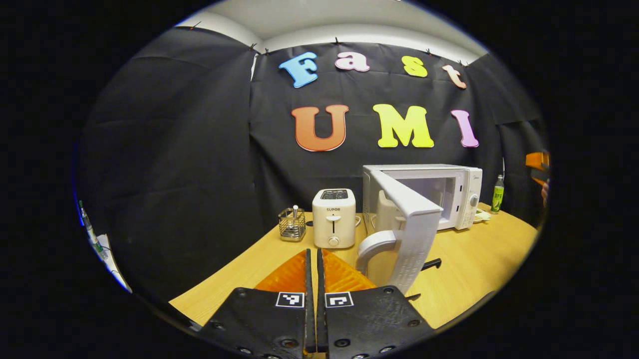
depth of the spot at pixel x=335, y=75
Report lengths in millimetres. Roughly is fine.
759 mm.
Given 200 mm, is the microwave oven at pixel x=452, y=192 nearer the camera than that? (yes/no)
No.
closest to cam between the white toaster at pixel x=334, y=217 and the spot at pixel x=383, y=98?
The white toaster at pixel x=334, y=217.
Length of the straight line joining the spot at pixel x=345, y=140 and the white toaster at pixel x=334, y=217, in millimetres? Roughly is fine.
537 mm.
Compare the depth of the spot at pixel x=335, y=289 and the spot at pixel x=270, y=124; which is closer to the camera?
The spot at pixel x=335, y=289.
